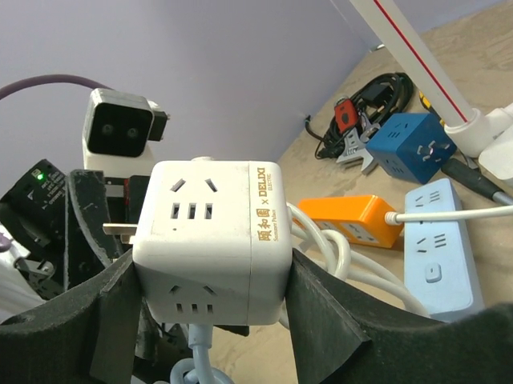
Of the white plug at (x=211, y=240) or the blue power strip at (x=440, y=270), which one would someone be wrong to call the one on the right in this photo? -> the white plug
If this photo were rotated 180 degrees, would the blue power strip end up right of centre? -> no
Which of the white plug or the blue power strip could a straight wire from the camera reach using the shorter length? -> the white plug
